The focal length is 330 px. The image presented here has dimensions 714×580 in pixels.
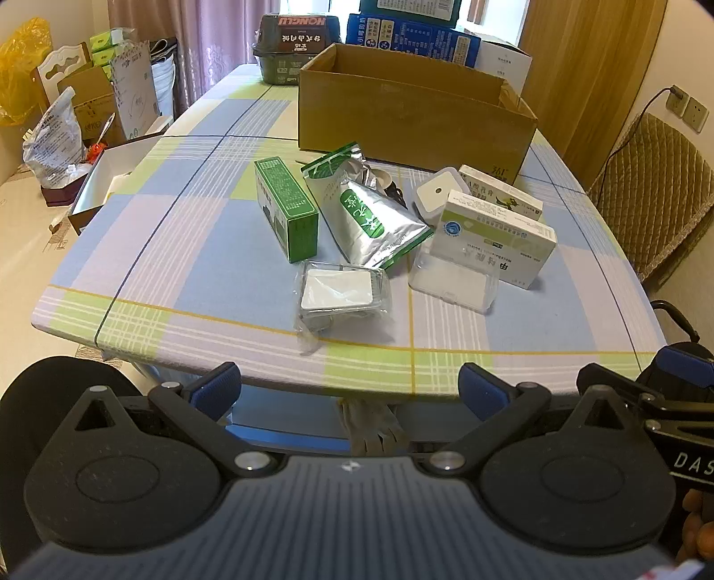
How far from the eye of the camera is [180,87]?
139.4cm

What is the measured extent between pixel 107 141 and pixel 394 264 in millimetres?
1236

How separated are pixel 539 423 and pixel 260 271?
282 millimetres

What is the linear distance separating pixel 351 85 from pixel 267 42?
0.351m

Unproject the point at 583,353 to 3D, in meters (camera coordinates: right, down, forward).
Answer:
(0.248, 0.074, 0.289)

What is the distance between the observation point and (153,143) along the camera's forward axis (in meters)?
0.810

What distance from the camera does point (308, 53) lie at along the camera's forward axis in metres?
0.578

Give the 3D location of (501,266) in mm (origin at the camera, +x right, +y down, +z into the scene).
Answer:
(158, -19, 326)

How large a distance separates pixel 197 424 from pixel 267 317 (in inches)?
8.60

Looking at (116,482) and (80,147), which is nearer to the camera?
(116,482)

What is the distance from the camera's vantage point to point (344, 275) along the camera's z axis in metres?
0.268

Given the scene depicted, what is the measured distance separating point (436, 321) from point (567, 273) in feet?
0.713

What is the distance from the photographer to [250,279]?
1.015 ft

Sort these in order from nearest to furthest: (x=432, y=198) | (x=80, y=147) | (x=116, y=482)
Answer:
1. (x=116, y=482)
2. (x=432, y=198)
3. (x=80, y=147)

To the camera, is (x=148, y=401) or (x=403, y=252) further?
(x=403, y=252)

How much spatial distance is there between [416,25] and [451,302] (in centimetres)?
58.3

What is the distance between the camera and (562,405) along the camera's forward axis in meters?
0.077

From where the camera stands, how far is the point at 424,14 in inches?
19.59

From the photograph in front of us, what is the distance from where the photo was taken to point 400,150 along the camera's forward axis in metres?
0.448

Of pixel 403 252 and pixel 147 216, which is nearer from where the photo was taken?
pixel 403 252

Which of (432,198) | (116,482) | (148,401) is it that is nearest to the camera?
(116,482)

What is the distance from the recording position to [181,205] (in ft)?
1.211

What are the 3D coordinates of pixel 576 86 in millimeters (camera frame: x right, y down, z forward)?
(691, -607, 712)
